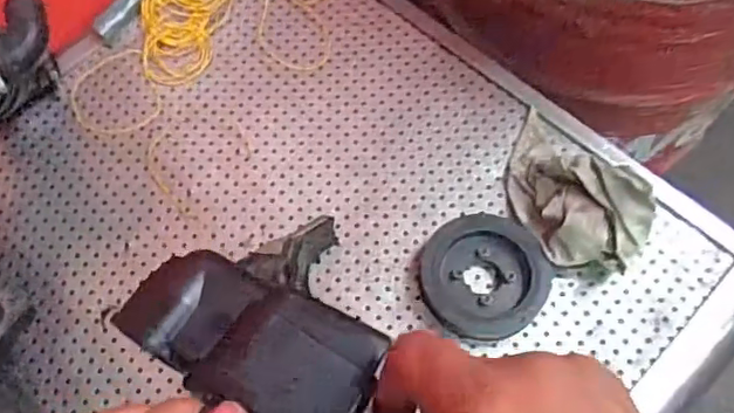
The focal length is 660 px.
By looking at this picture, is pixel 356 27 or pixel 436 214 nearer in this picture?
pixel 436 214

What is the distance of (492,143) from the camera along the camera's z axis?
84.7cm

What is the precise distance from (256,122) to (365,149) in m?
0.14

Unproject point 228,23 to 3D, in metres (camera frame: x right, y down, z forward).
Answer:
(-0.188, -0.248, 0.898)

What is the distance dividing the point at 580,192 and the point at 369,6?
38.7 cm

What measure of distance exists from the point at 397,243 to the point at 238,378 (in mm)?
539

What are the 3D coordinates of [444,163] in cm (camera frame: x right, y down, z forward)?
(9.4, -5.3, 83.7)

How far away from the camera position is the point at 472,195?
0.82 m

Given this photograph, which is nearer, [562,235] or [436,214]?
[562,235]

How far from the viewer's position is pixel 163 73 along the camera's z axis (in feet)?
2.82

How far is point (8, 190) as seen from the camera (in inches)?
30.97

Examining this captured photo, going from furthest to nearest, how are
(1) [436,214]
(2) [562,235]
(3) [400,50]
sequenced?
(3) [400,50]
(1) [436,214]
(2) [562,235]

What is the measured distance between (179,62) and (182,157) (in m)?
0.14

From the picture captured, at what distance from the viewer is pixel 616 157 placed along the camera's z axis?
830 millimetres

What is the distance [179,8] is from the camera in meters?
0.89

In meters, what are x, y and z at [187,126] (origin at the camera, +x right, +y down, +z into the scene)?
(-0.230, -0.102, 0.835)

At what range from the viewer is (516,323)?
0.75 m

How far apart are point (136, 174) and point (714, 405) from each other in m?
1.13

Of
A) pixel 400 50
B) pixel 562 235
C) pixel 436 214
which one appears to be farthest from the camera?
pixel 400 50

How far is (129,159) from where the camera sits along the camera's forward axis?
2.670ft

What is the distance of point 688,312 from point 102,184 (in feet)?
2.27

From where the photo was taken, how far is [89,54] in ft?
2.82

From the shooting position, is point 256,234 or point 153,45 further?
point 153,45
